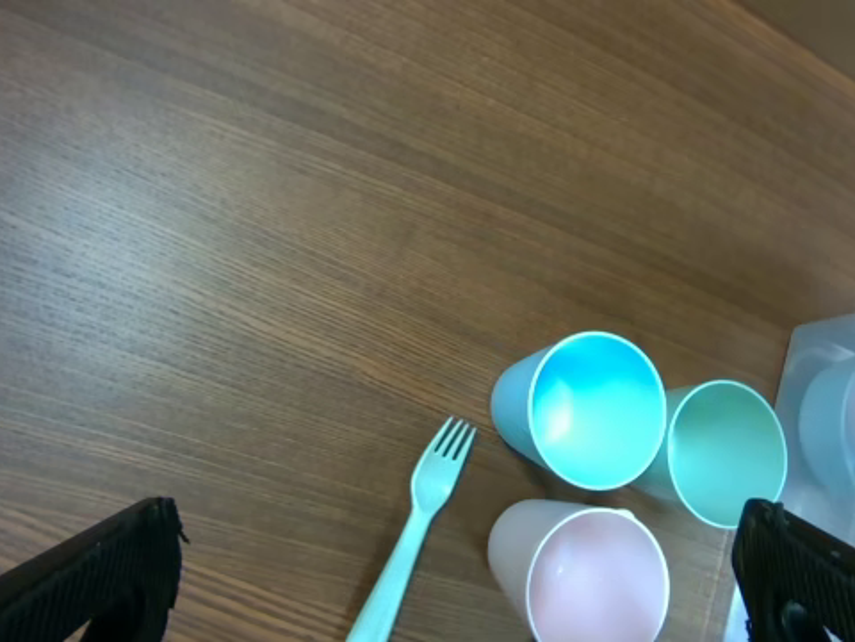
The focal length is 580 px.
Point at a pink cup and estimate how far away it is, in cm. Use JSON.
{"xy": [576, 559], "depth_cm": 29.2}
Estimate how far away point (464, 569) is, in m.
0.336
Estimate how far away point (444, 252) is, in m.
0.357
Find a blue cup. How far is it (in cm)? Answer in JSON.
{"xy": [579, 395], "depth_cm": 35.2}
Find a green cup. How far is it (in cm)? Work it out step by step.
Position in the image: (718, 466)
Endpoints: (697, 516), (744, 385)
Apparent size = √((744 - 697)² + (516 - 385)²) = 139 px
True size ≈ 7.4 cm
Depth = focal length · true size / apparent size = 580 · 7.4 / 139 = 30.9 cm
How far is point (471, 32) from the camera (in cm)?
38.1
